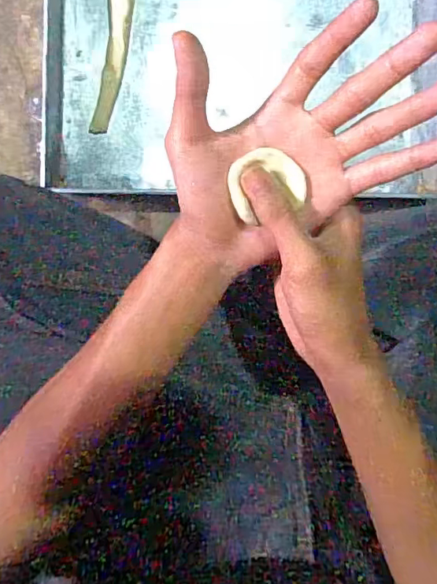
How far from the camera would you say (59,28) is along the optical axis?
48.2 centimetres

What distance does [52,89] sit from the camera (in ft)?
1.62

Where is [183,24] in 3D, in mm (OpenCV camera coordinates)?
(-39, -297, 505)

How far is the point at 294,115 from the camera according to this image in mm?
272

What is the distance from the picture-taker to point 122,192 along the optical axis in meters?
0.53

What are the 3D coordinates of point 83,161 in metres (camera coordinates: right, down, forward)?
(-0.143, -0.144, 0.519)

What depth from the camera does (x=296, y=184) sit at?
286 millimetres

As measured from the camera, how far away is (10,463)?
1.159ft

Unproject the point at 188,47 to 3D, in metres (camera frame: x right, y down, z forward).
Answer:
(-0.016, -0.128, 0.239)

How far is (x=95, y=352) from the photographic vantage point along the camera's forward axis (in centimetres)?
34.2

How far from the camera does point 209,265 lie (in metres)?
0.32

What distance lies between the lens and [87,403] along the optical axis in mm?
344
